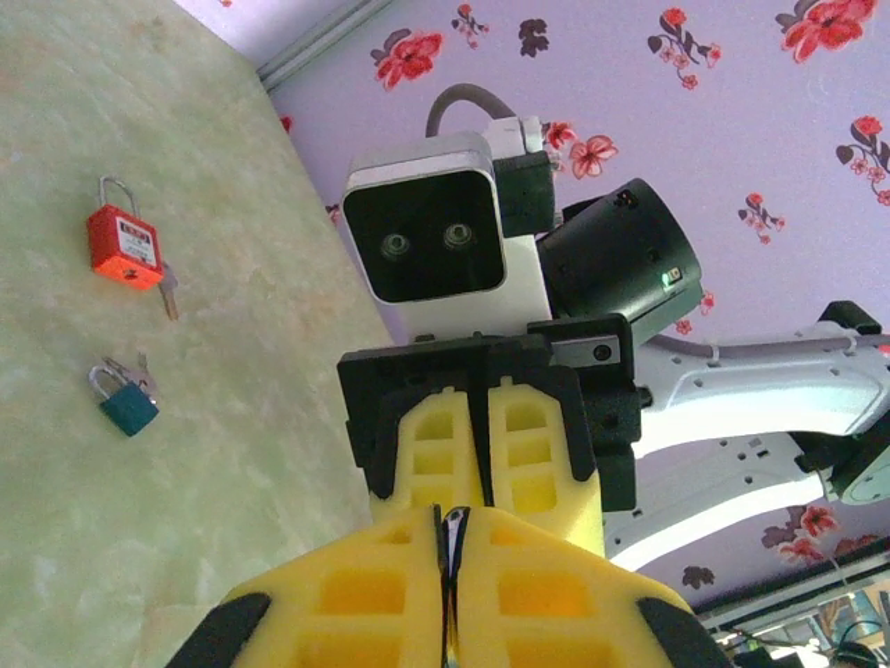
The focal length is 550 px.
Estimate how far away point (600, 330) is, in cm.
18.2
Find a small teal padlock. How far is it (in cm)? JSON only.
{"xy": [128, 407], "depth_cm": 30.4}
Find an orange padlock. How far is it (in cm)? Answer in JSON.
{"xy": [125, 251], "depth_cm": 34.9}
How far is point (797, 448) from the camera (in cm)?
40.9
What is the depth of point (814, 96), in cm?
72.3
